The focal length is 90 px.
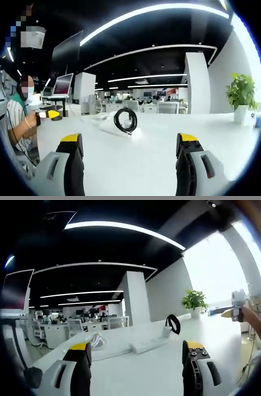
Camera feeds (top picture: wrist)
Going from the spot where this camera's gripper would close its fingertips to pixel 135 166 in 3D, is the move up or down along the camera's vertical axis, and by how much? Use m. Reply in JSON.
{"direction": "down", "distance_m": 0.116}

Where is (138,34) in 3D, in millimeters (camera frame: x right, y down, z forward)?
(278, -2035, 2230)

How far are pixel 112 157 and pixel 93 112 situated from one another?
437.0 centimetres

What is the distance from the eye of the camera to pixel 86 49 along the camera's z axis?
298.4 centimetres

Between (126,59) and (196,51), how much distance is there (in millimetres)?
3289

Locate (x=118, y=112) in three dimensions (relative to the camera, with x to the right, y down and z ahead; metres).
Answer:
(-0.043, 0.055, 0.306)

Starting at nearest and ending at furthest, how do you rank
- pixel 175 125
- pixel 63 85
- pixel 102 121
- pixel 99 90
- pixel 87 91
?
pixel 175 125 → pixel 102 121 → pixel 63 85 → pixel 87 91 → pixel 99 90

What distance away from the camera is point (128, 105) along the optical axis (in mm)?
3121

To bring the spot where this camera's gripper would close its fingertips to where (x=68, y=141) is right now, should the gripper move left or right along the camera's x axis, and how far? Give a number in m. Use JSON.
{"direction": "left", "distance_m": 0.082}

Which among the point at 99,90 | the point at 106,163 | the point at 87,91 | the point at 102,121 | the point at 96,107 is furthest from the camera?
the point at 99,90

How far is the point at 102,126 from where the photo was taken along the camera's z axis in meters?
0.42

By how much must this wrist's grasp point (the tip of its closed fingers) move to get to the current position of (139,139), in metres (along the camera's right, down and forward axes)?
(0.027, 0.123, 0.203)

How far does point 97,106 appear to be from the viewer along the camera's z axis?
3953 millimetres

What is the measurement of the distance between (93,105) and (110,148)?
174.43 inches

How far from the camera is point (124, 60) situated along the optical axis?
4.12m

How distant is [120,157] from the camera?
0.21 metres

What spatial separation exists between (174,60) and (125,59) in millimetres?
2388

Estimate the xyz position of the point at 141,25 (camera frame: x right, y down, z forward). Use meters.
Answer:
(0.322, -2.084, 1.849)

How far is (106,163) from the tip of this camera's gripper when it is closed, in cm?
14.0

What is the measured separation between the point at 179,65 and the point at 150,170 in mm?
4754

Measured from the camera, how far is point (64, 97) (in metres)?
0.67

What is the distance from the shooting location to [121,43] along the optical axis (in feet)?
9.17

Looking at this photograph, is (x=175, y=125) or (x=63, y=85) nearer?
(x=175, y=125)

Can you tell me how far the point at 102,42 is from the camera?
2.70 metres

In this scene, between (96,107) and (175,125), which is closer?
(175,125)

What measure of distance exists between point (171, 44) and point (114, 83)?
423.5 centimetres

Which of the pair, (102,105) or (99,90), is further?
(99,90)
